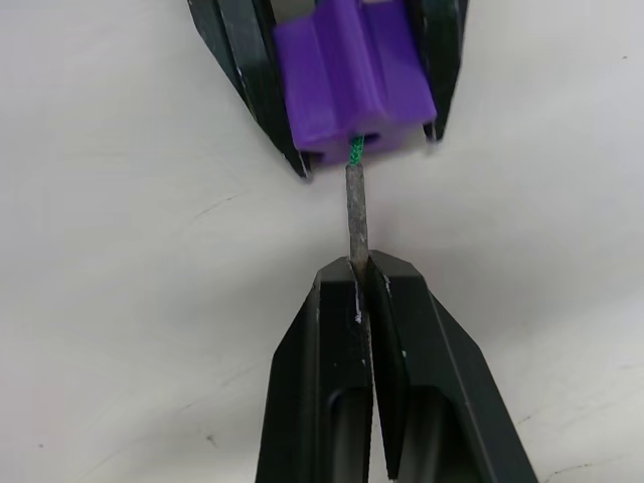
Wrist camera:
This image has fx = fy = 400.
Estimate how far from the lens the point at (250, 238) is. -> 10.6 cm
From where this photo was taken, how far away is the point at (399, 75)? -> 8.2 cm
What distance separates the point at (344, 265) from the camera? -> 8.0 cm
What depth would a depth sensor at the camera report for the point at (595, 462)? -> 9.7 cm
